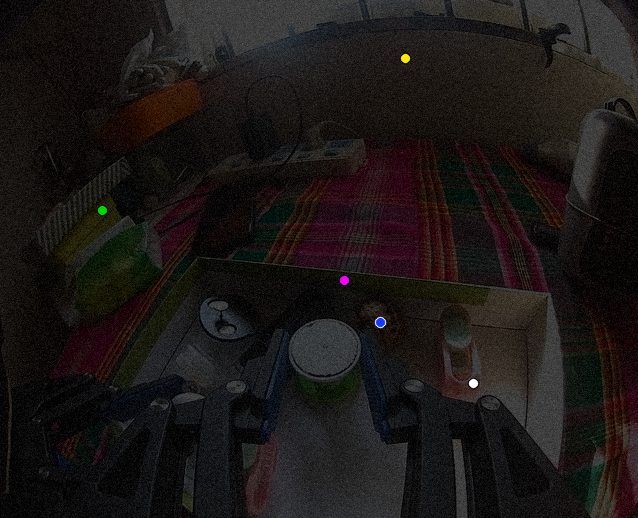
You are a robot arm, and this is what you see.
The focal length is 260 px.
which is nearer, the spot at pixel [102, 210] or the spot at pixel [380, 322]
The spot at pixel [380, 322]
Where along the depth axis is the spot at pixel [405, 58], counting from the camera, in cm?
30.9 centimeters
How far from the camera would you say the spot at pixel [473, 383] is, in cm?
9.3 centimeters
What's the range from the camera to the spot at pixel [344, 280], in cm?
14.6 centimeters
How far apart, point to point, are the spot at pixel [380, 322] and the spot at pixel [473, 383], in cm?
5.6 centimeters
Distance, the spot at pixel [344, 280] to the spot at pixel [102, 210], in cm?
43.5 centimeters
